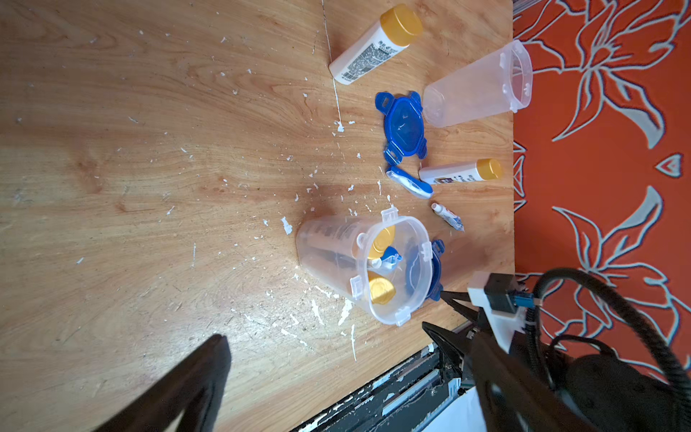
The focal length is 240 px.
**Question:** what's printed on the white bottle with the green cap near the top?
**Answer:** the cap on that white bottle is yellow, not green, and there's a dark, code-like pattern printed on its side.

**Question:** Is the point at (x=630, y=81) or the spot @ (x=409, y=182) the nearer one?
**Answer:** The spot @ (x=409, y=182).

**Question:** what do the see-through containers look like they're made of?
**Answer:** translucent plastic

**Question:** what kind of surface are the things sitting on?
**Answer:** a scuffed wood-look tabletop

